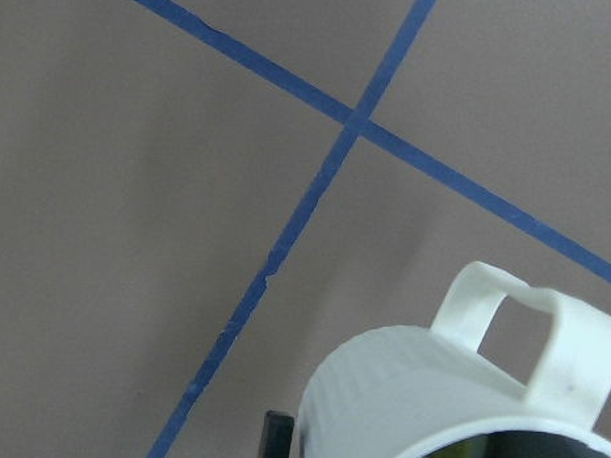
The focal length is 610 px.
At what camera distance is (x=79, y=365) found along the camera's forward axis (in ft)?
1.17

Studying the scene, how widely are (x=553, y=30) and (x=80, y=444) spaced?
0.36m

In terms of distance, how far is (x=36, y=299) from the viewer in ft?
1.14

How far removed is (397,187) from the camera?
0.35 m

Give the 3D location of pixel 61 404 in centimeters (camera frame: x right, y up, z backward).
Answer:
(-14.6, -10.6, -36.0)

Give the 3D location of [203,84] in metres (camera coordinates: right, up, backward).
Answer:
(-0.056, 0.079, -0.333)

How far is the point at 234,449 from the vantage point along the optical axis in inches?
14.74

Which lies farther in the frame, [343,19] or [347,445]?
[343,19]

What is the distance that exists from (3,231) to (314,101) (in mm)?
190

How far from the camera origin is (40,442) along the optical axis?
36.3cm

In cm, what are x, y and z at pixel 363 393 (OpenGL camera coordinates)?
(1.6, -4.5, -16.9)

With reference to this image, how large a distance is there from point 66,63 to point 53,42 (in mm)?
13

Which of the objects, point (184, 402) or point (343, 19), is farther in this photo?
point (184, 402)

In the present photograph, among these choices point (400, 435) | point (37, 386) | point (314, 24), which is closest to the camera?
point (400, 435)

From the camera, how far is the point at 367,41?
0.34m

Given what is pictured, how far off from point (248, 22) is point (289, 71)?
0.03 metres

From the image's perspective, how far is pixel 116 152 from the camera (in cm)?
33.6

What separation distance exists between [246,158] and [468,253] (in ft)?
0.47

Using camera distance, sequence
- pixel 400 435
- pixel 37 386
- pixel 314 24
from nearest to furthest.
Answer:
1. pixel 400 435
2. pixel 314 24
3. pixel 37 386

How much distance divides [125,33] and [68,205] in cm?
10.0

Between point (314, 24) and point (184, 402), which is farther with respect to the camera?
point (184, 402)

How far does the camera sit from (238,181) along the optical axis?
1.131 feet

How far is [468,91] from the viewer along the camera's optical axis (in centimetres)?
34.7
